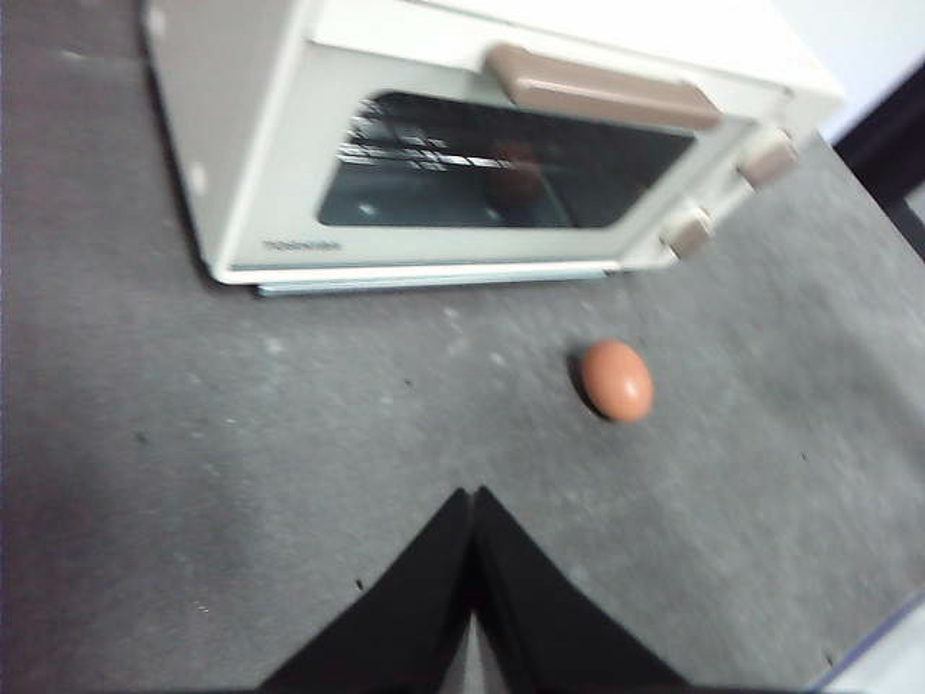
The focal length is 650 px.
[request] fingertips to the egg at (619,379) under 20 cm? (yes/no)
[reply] No.
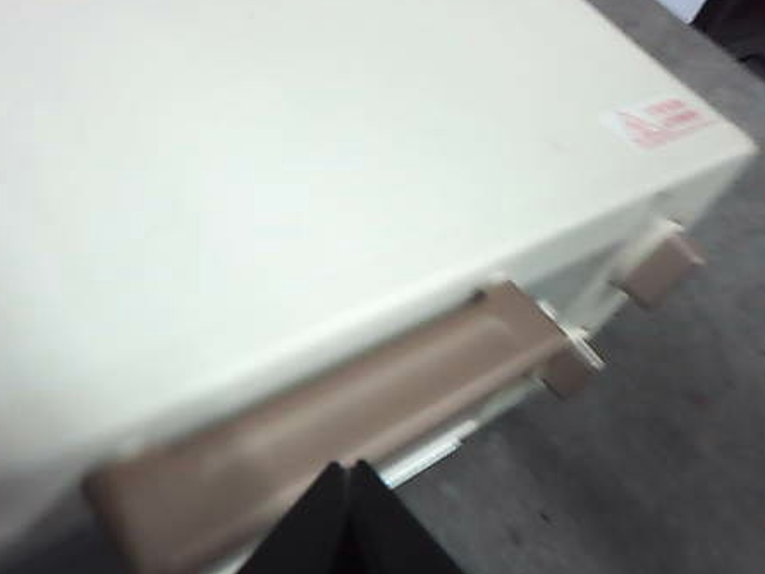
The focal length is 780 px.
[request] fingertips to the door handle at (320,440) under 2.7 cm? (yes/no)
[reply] No.
